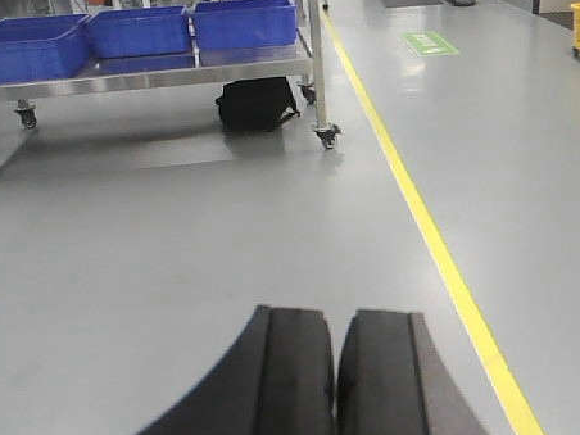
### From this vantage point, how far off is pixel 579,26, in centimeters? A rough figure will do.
approx. 347 centimeters

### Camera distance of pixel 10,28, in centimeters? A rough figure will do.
approx. 278 centimeters

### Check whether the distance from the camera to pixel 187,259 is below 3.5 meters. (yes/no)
yes

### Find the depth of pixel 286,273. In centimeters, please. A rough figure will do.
approx. 179 centimeters

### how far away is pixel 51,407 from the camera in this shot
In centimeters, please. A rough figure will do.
approx. 140 centimeters

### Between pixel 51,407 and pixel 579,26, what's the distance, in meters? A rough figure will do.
approx. 3.31 meters

